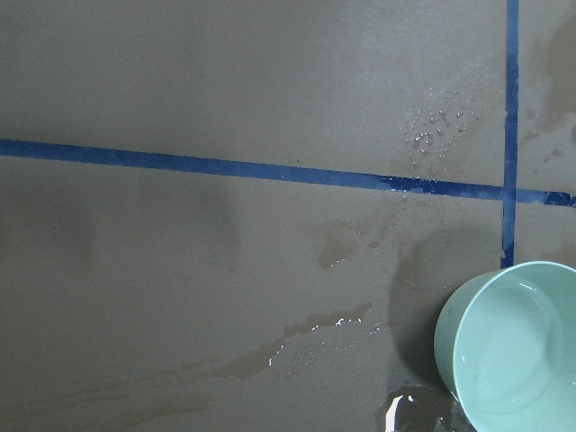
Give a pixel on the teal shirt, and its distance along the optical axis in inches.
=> I can't see the teal shirt here.
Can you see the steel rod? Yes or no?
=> no
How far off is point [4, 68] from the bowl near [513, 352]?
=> about 14.9 in
